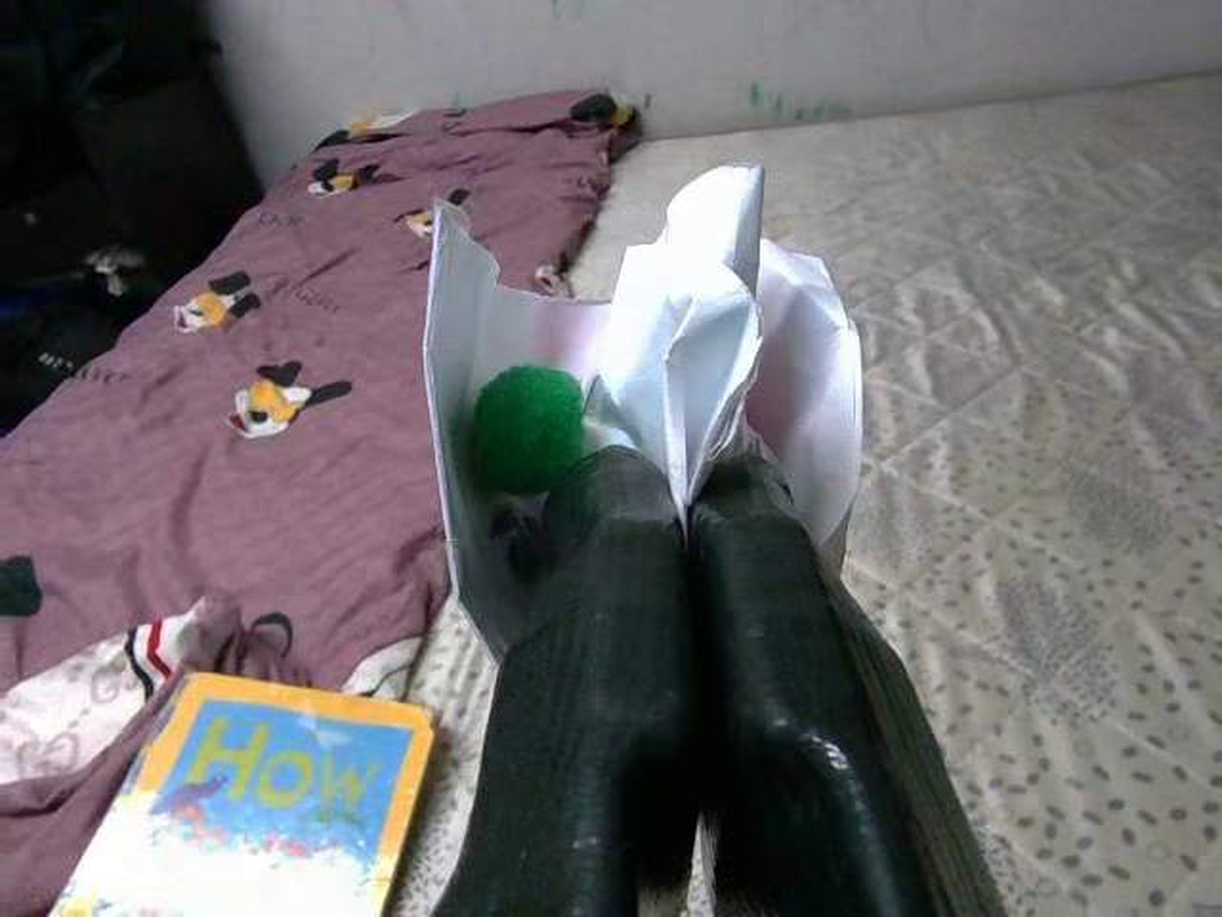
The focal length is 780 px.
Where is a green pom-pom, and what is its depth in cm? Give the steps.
Location: (527, 411)
Opposite edges: (528, 367), (528, 493)
Size in pixels = 493 - 367 = 126 px
True size: about 1.6 cm
Depth = focal length * true size / size in pixels = 780 * 1.6 / 126 = 9.9 cm
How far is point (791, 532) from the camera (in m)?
0.074
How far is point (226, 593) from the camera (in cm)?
62.5
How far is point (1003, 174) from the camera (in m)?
1.069
